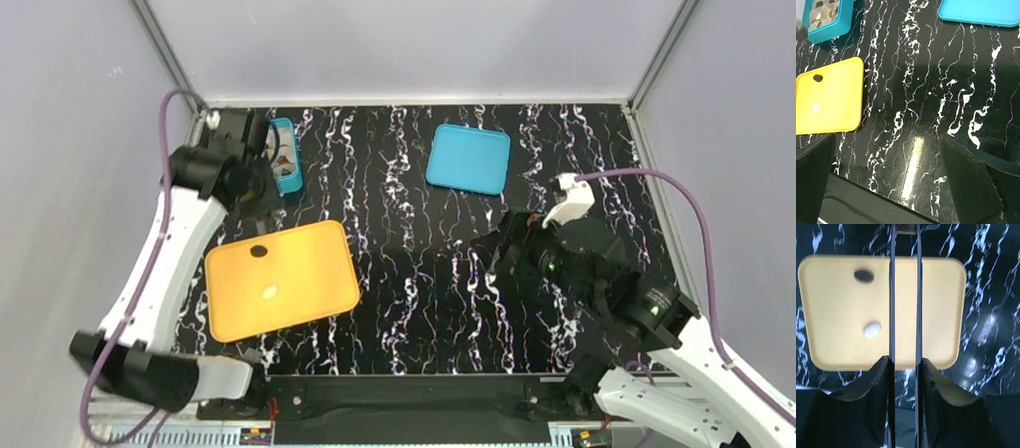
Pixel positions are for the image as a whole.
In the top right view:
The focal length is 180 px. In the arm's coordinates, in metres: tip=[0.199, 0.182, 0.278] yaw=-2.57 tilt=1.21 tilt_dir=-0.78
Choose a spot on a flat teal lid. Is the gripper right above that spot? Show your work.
Flat teal lid: at (980, 11)
Going straight down, the gripper lands at: (953, 154)
Gap right in the picture ~ 0.093 m
Gap up in the picture ~ 0.305 m
Picture right, in the arm's axes = (cos(yaw), sin(yaw)) = (cos(-2.57), sin(-2.57)) = (-0.841, -0.541)
Picture up, in the arm's axes = (-sin(yaw), cos(yaw)) = (0.541, -0.841)
Move = gap right * picture right + gap up * picture up = 0.093 * (-0.841, -0.541) + 0.305 * (0.541, -0.841) = (0.087, -0.307) m
New position = tip + move = (0.199, 0.182) + (0.087, -0.307) = (0.286, -0.125) m
Length of the move = sqrt(0.087**2 + (-0.307)**2) = 0.319 m
Lined up (within 0.02 m)? 0.319 >= 0.02, so no
